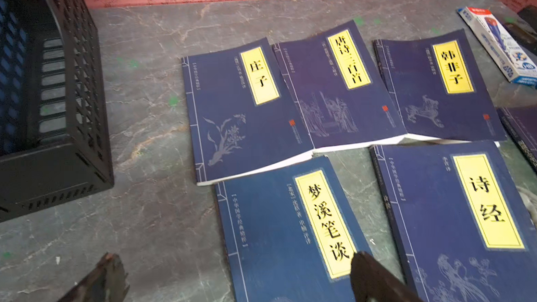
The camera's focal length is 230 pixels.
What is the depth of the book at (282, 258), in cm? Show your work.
True span ≈ 12.8 cm
Edge pixels: (230, 268), (366, 243)
Span in pixels = √((366 - 230)² + (268 - 243)²) = 138 px
Depth = focal length · true span / span in pixels = 230 · 12.8 / 138 = 21.3 cm
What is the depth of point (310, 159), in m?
0.26
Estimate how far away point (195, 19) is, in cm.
39.9
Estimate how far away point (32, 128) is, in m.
0.27
